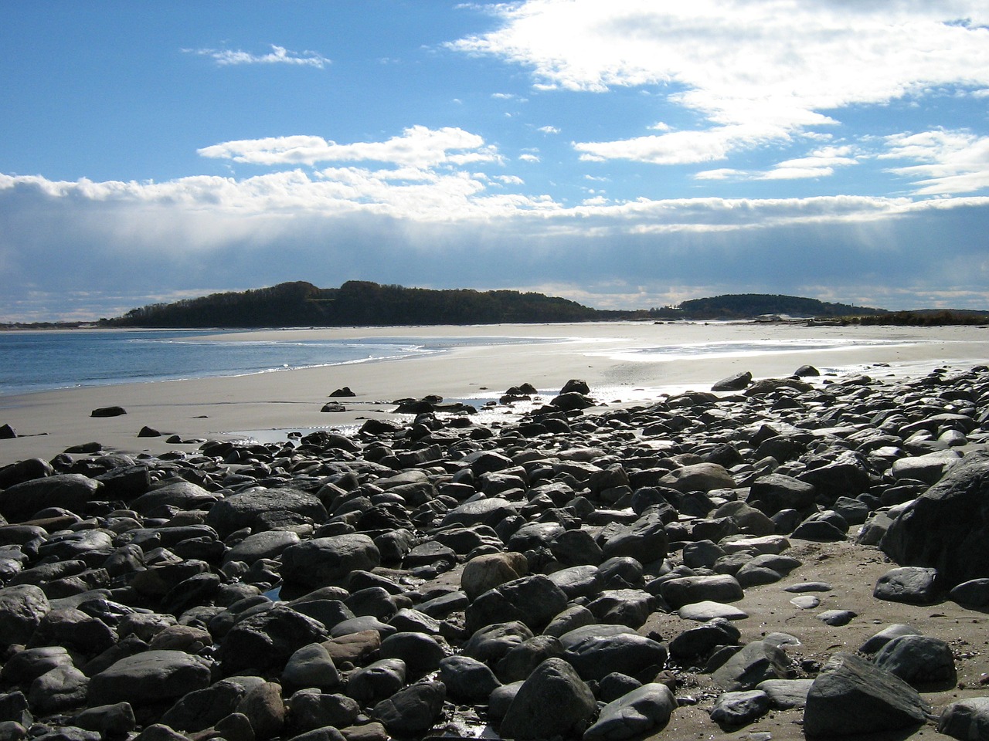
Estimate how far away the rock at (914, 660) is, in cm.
275.8
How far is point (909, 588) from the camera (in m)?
3.586
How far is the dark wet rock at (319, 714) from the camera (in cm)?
308.4
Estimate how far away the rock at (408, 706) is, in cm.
306.4
